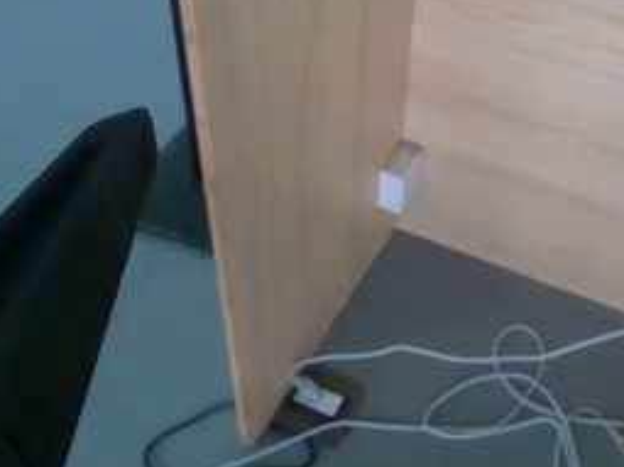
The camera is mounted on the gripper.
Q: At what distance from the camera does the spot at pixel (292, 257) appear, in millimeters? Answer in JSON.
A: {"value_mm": 1054}
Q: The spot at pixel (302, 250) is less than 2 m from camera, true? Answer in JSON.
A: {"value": true}
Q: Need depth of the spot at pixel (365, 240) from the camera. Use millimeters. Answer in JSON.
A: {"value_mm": 1338}
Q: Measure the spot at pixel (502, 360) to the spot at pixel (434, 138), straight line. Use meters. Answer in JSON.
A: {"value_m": 0.372}
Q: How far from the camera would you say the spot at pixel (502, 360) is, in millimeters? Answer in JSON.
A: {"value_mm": 1282}
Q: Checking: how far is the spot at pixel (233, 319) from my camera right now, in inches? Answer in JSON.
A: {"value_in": 37.8}
